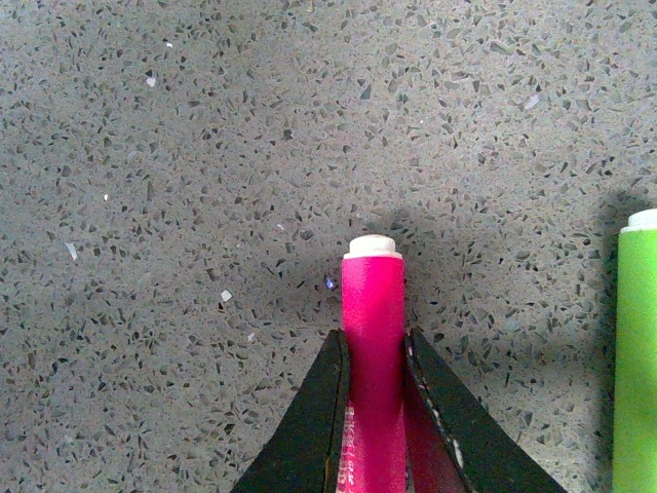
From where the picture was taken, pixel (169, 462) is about 10.8 cm away.
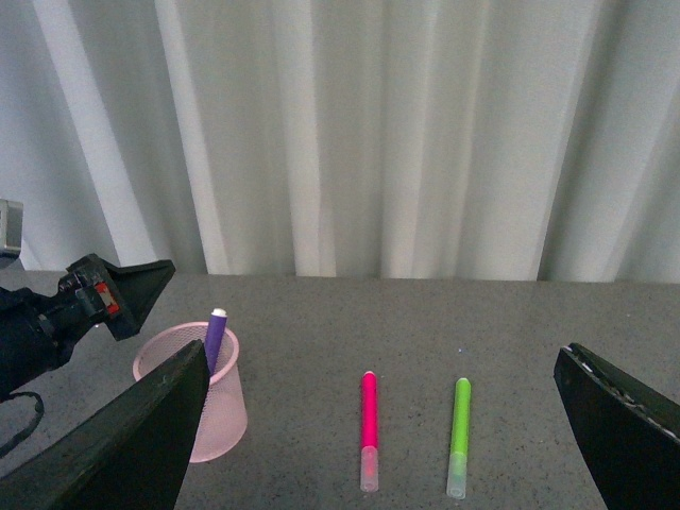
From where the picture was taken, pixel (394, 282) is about 65.4 cm away.
